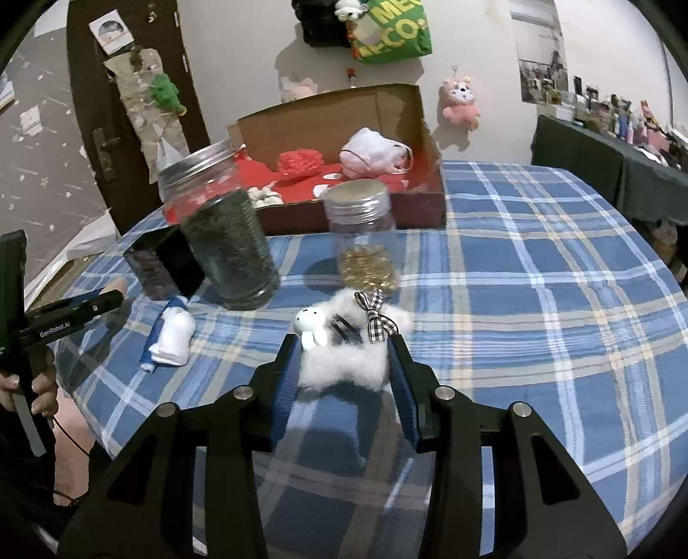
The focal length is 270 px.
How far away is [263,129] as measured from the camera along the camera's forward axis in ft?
1.498

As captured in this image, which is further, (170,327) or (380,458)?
(170,327)

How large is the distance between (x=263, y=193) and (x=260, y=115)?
0.243m

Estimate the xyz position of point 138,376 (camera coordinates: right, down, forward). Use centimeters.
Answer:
(-17.2, 8.6, 16.3)

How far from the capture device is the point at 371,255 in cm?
16.7

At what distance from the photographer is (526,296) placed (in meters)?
0.157

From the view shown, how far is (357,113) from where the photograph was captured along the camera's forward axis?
1.344 ft

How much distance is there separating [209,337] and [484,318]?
0.665 feet

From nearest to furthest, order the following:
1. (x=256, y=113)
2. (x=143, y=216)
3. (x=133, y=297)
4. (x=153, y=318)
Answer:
(x=153, y=318) < (x=133, y=297) < (x=256, y=113) < (x=143, y=216)

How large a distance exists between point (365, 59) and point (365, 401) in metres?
1.193

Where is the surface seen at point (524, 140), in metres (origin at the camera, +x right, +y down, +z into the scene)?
(0.912, -0.669, 0.967)

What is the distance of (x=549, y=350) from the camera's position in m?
0.121

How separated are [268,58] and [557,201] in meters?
1.432

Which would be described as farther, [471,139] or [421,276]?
[471,139]

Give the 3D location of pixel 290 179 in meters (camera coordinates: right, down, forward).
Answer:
(-0.091, -0.170, 0.448)

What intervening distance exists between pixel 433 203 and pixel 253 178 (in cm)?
37.2

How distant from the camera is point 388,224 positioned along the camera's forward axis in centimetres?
16.2

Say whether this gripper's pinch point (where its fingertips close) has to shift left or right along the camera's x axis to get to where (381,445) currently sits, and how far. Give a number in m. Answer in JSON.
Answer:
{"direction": "right", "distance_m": 0.018}

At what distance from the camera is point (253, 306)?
0.205 metres

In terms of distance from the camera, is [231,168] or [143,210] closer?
[231,168]

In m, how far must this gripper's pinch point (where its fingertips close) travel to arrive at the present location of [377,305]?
0.027

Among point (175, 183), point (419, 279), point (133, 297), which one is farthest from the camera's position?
point (133, 297)

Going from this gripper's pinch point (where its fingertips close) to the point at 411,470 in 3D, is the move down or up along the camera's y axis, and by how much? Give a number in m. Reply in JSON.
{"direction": "down", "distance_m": 0.055}

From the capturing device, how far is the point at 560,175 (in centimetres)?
30.0

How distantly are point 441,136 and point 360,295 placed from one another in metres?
1.281

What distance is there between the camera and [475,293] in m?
0.172

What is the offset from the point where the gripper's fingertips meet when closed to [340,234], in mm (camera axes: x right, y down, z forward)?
(-2, -61, 34)
